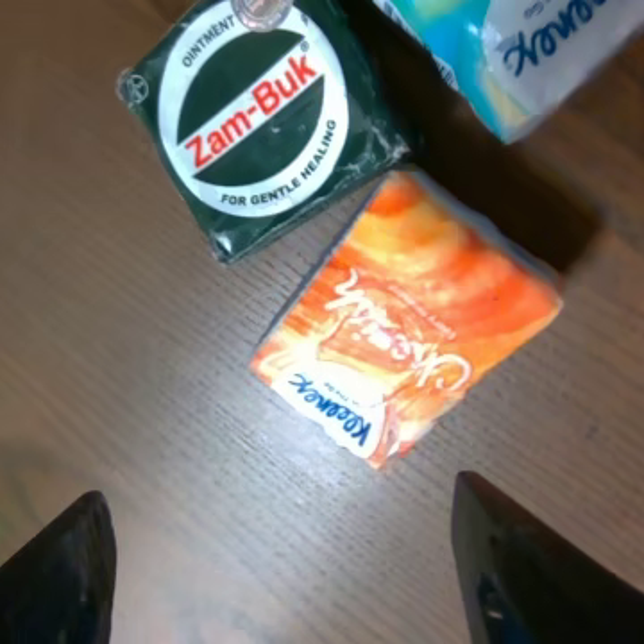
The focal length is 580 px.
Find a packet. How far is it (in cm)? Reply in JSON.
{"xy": [424, 301], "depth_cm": 14.5}
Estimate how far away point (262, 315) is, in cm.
20.2
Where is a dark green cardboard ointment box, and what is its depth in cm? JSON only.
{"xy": [262, 110], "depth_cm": 15.1}
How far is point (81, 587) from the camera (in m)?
0.081
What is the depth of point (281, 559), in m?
0.235
